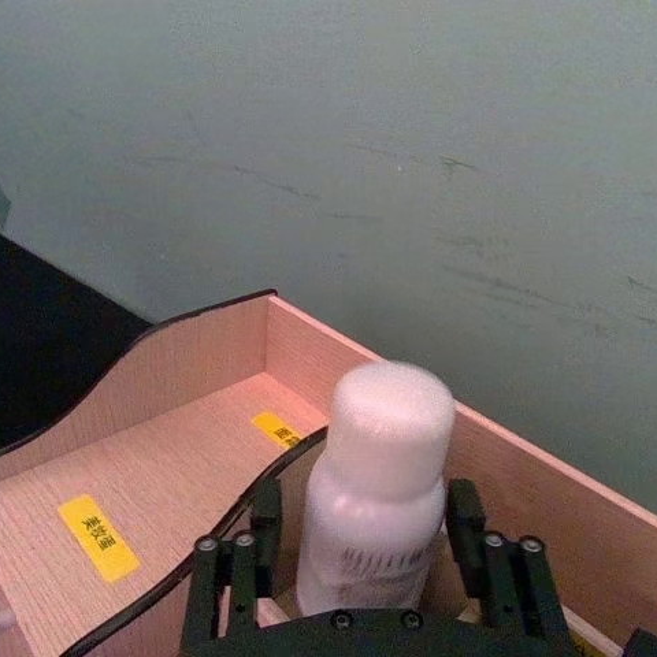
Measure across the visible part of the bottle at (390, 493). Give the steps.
Physical size ≈ 4.2 cm
Endpoints: (308, 484), (443, 499)
Size in the image = √((443 − 308)² + (499 − 484)²) = 136 px
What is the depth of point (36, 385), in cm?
44.6
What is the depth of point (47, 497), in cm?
24.0
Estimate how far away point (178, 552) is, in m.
0.224
